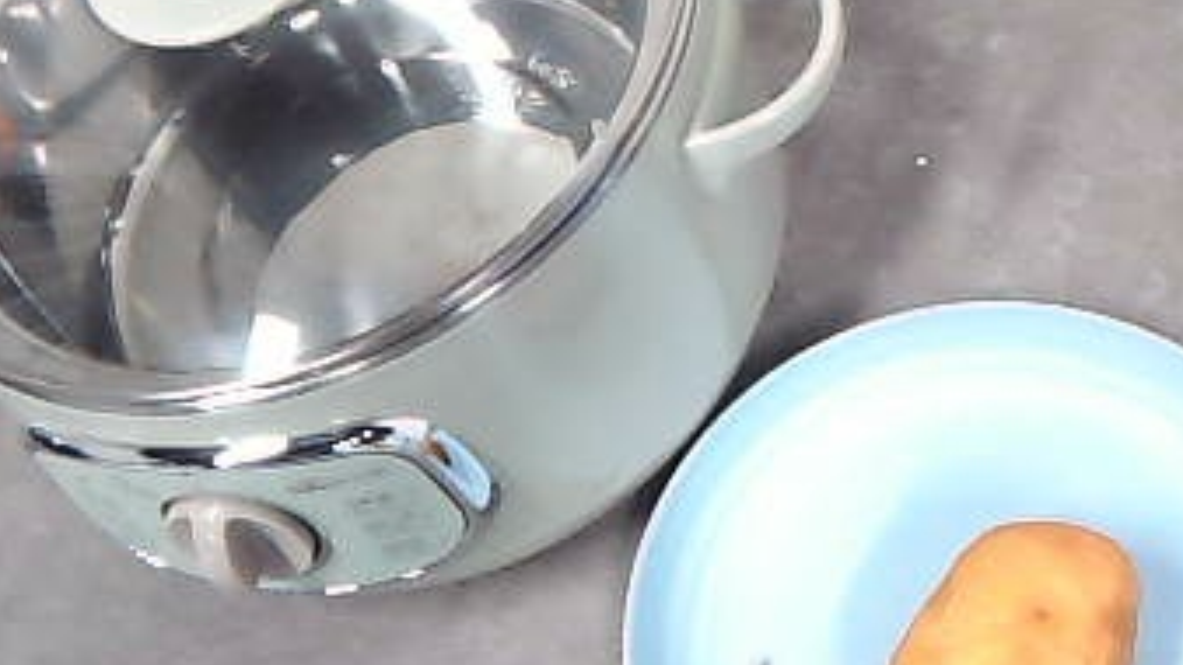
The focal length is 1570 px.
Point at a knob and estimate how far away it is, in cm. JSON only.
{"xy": [246, 544], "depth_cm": 41.1}
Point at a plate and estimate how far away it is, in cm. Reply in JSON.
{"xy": [922, 428], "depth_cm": 48.0}
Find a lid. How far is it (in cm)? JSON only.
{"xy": [169, 218], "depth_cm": 51.3}
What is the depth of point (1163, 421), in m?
0.463
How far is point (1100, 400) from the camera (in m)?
0.470
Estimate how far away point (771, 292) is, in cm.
52.3
